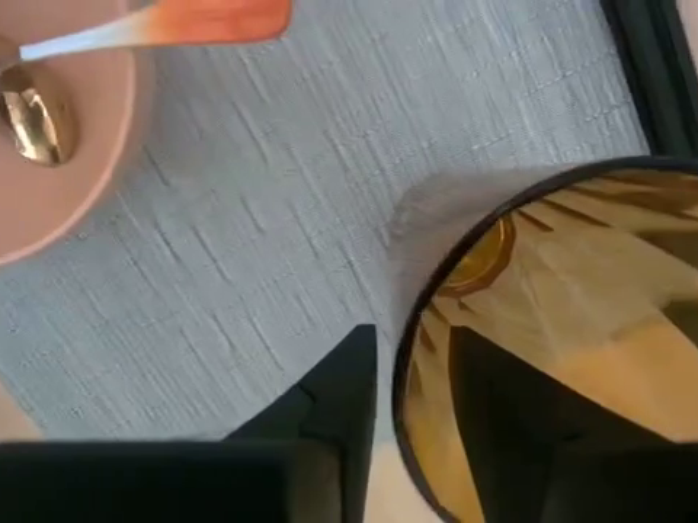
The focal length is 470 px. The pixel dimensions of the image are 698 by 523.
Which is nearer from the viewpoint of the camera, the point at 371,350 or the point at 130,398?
the point at 371,350

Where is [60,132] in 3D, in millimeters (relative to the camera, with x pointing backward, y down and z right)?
(-244, -66, -147)

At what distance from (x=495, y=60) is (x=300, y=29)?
11.6 centimetres

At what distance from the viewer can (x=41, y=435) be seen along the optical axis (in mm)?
316

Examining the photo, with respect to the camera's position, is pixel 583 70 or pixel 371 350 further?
pixel 583 70

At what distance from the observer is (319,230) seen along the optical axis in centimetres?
28.7

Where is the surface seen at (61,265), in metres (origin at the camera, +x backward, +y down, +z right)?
(-0.302, 0.002, -0.181)

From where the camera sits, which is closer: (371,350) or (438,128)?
(371,350)

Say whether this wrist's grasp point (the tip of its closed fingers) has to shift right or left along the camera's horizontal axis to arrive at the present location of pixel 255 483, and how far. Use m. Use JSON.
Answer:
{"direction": "left", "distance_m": 0.022}

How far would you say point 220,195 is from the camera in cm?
28.9

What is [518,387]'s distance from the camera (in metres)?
0.072

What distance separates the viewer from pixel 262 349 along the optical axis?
11.75 inches

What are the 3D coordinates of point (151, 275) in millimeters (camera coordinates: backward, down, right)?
(-298, 9, -123)

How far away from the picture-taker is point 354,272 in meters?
0.289

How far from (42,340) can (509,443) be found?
0.328 meters

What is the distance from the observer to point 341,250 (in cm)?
28.8

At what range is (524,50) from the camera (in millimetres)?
269

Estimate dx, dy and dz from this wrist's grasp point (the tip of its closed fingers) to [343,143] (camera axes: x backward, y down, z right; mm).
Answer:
(-173, -90, -18)

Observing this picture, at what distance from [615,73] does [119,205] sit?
30.5cm

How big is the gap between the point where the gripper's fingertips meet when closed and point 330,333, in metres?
0.189

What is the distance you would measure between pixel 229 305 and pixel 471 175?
0.168 meters

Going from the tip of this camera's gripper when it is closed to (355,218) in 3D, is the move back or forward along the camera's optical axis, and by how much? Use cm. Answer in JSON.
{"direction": "forward", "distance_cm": 17.7}

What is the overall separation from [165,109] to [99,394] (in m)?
0.187

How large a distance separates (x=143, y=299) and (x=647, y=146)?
1.051 ft

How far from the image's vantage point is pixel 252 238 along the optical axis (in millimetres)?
290
